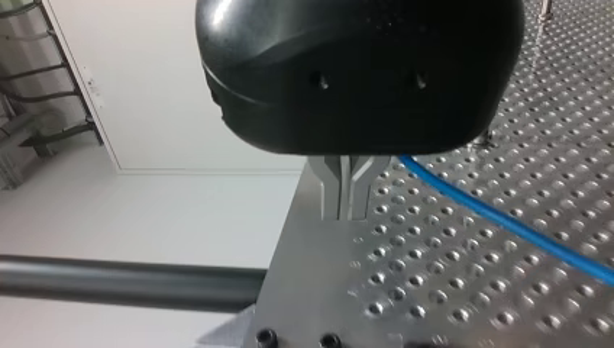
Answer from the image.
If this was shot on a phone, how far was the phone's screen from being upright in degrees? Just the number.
33

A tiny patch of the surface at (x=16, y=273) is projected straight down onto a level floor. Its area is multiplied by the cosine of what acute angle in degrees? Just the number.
34

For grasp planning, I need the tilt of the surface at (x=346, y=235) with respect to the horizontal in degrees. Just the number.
0

